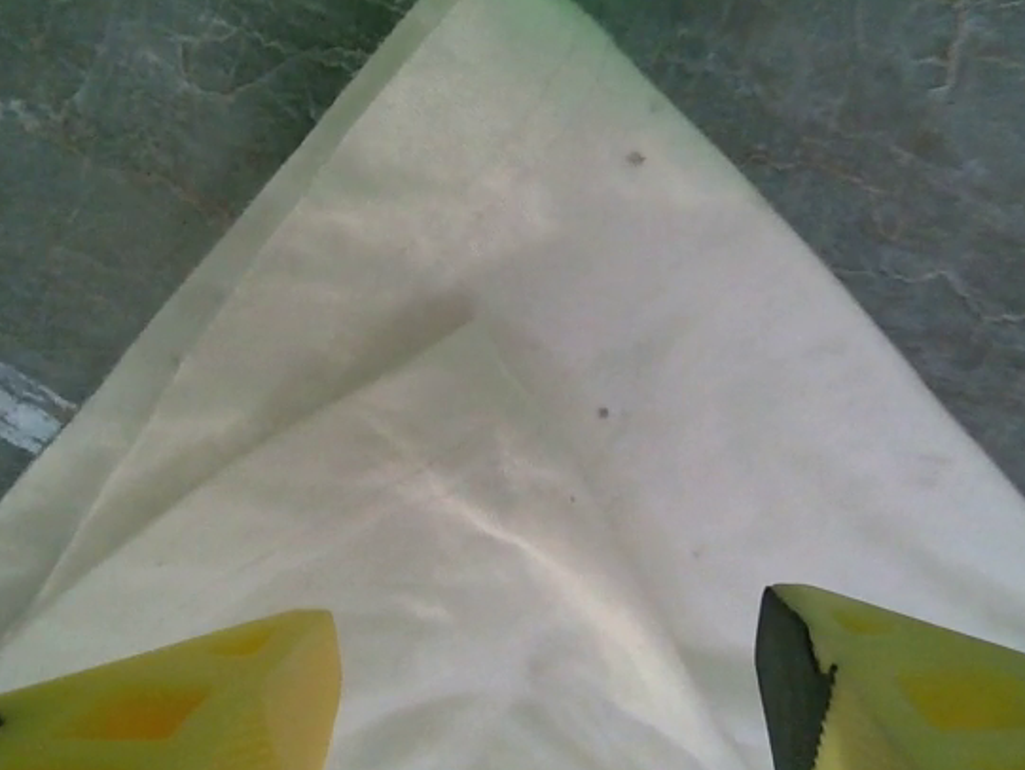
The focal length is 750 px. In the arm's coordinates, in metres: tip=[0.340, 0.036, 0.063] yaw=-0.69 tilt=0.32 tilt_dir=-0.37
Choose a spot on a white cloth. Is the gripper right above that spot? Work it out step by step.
White cloth: pixel (510, 393)
Where the gripper would land: (467, 447)
Gap right in the image ≈ 0.009 m
Gap up in the image ≈ 0.009 m
Image right, in the arm's axes = (cos(yaw), sin(yaw)) = (cos(-0.69), sin(-0.69)) = (0.771, -0.637)
Image up, in the arm's axes = (-sin(yaw), cos(yaw)) = (0.637, 0.771)
Move = gap right × image right + gap up × image up = 0.009 × (0.771, -0.637) + 0.009 × (0.637, 0.771) = (0.013, 0.001) m
Target = tip + move = (0.340, 0.036) + (0.013, 0.001) = (0.353, 0.037) m
Distance to move = √(0.013² + 0.001²) = 0.013 m
Lined up (within 0.02 m)? 0.013 < 0.02, so yes
